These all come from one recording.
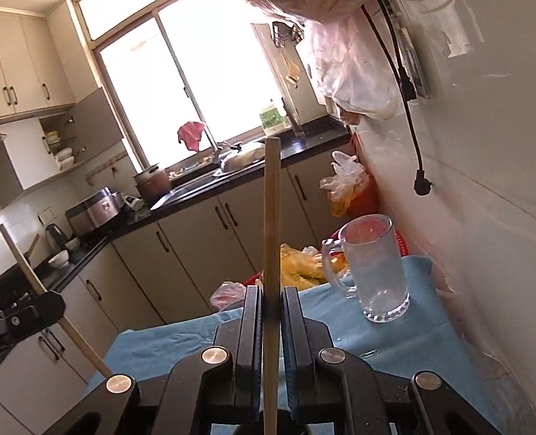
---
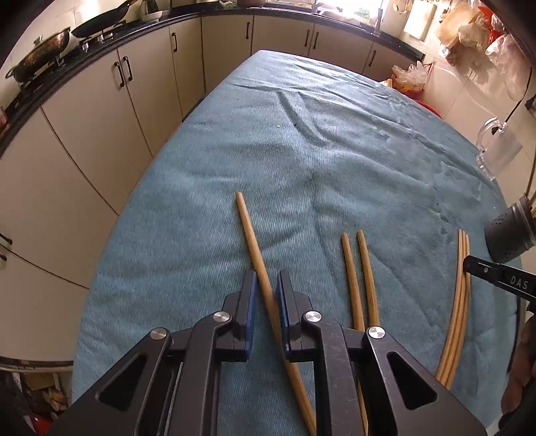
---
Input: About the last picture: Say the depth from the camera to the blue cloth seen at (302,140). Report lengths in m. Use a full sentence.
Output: The blue cloth seen at (302,140) has a depth from the camera of 0.193 meters.
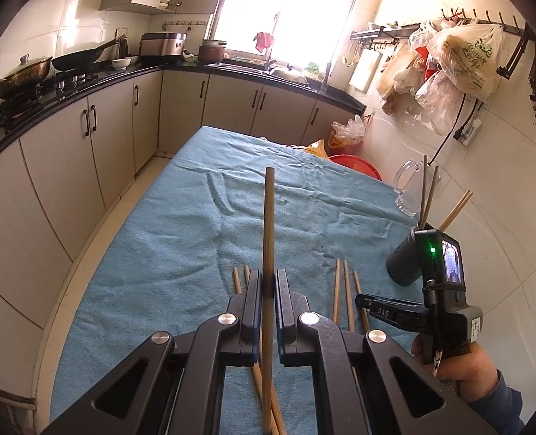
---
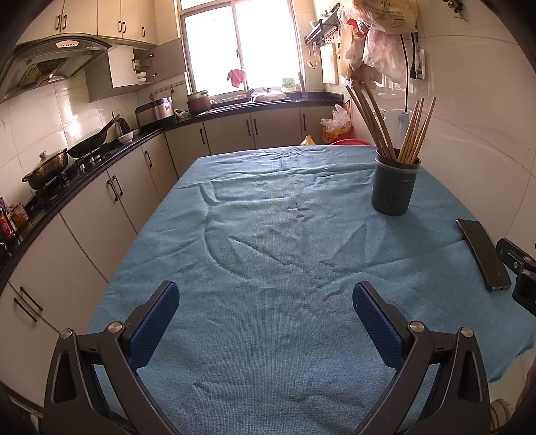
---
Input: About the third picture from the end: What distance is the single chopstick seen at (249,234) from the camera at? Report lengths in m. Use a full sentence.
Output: In camera coordinates, the single chopstick seen at (249,234) has a depth of 0.137 meters.
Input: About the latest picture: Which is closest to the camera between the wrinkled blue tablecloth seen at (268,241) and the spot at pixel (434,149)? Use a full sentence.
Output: The wrinkled blue tablecloth seen at (268,241) and the spot at pixel (434,149) differ in depth, and the closer of them is the wrinkled blue tablecloth seen at (268,241).
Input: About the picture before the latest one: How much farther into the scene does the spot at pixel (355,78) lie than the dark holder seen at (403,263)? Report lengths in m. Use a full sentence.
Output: Measured from the camera, the spot at pixel (355,78) sits behind the dark holder seen at (403,263) by 1.066 meters.
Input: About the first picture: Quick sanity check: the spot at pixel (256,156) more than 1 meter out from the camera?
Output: yes
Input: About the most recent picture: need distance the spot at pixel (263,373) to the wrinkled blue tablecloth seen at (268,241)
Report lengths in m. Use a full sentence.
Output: The real-world distance between the spot at pixel (263,373) and the wrinkled blue tablecloth seen at (268,241) is approximately 0.185 meters.
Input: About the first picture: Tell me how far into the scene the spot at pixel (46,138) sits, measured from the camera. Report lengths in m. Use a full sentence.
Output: Measured from the camera, the spot at pixel (46,138) is 1.622 meters away.
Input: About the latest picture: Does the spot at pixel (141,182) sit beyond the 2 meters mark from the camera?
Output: no
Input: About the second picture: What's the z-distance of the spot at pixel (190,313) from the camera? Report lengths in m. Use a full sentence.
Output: Seen from the camera, the spot at pixel (190,313) lies at a depth of 0.112 meters.
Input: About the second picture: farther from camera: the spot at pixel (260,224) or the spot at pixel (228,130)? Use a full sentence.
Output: Of the spot at pixel (260,224) and the spot at pixel (228,130), the one with the larger depth is the spot at pixel (228,130).
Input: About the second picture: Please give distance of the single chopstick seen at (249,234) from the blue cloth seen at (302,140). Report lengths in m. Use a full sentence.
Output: A straight line from the single chopstick seen at (249,234) to the blue cloth seen at (302,140) would be 0.115 meters long.
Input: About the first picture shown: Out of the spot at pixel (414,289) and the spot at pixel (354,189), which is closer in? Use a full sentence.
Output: Between the spot at pixel (414,289) and the spot at pixel (354,189), the one more in the foreground is the spot at pixel (414,289).
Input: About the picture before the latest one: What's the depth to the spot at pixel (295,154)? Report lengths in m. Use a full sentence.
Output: From where the picture was taken, the spot at pixel (295,154) is about 0.572 meters away.
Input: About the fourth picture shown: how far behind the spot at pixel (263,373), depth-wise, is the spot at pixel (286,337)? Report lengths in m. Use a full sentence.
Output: The camera's distance to the spot at pixel (286,337) is greater than its distance to the spot at pixel (263,373) by 0.031 meters.
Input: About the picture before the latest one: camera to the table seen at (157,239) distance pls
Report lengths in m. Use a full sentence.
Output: The picture puts the table seen at (157,239) at a depth of 0.266 meters.
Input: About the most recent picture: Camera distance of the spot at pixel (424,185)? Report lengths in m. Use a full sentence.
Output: The spot at pixel (424,185) appears at a camera distance of 0.387 meters.
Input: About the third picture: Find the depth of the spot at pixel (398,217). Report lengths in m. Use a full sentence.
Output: Along the camera's viewing axis, the spot at pixel (398,217) is 0.498 meters out.
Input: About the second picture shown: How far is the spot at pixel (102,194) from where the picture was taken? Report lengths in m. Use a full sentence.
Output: The spot at pixel (102,194) appears at a camera distance of 0.682 meters.
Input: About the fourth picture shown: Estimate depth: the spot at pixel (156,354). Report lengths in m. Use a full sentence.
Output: The picture puts the spot at pixel (156,354) at a depth of 0.168 meters.
